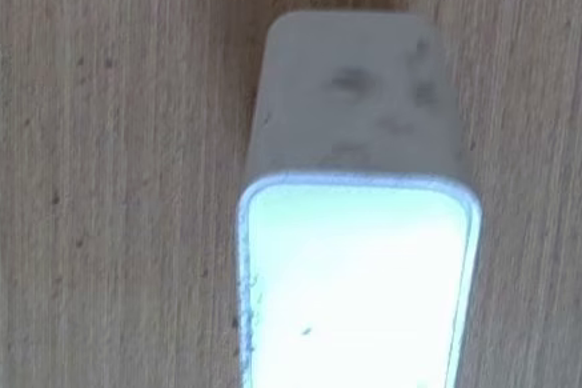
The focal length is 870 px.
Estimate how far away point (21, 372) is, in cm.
17.4
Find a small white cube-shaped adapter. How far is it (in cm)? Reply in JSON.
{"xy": [361, 214], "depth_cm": 9.5}
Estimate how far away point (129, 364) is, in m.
0.172
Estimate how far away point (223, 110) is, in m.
0.159
